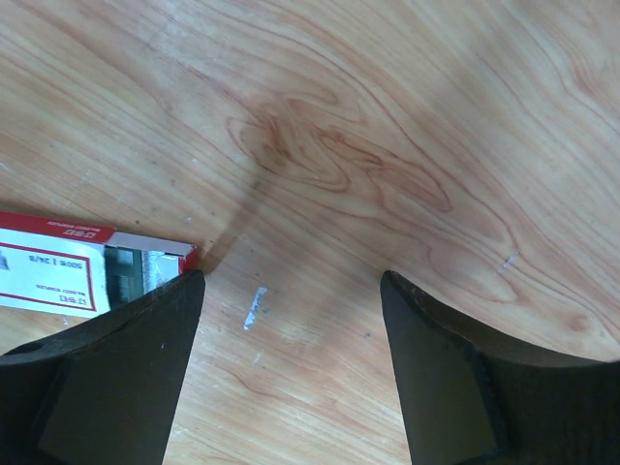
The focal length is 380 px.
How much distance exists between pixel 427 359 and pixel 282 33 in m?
0.099

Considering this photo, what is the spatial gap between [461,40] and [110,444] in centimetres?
13.7

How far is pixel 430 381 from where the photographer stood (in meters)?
0.093

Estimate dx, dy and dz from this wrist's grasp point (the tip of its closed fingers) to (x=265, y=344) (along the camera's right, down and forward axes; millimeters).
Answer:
(-12, 33, 23)

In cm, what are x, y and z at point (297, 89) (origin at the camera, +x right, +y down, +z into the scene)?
(-0.3, -4.4, 11.8)

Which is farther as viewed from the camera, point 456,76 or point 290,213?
point 290,213

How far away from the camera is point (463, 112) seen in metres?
0.118

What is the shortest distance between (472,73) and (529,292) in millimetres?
90

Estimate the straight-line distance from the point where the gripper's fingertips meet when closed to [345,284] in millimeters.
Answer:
23

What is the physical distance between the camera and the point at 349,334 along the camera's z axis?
166 millimetres

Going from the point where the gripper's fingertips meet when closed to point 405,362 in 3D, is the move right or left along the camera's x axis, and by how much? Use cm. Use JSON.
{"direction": "right", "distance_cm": 3.7}

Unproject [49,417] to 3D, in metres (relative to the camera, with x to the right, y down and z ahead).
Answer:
(-0.043, 0.031, 0.062)

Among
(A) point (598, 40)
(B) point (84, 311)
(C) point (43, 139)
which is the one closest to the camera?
(A) point (598, 40)

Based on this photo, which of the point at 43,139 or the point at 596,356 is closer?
the point at 43,139

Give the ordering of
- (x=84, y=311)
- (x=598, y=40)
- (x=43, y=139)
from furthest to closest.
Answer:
(x=84, y=311), (x=43, y=139), (x=598, y=40)

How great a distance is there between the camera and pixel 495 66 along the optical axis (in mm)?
111

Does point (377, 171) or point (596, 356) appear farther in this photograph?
point (596, 356)

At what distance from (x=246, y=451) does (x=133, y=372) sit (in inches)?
6.12

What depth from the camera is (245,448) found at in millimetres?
213

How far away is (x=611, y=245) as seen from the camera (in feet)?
0.451

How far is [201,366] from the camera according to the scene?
0.598ft

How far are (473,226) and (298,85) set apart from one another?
0.260ft

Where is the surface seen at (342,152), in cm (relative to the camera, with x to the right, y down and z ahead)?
(1.2, -2.6, 12.7)

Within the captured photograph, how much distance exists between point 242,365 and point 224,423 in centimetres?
4.9

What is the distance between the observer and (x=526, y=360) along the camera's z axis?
0.205 feet

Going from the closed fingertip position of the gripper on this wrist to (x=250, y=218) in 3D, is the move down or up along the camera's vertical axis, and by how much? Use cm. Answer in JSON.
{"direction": "up", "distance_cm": 2.4}

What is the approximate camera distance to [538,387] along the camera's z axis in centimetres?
5.0
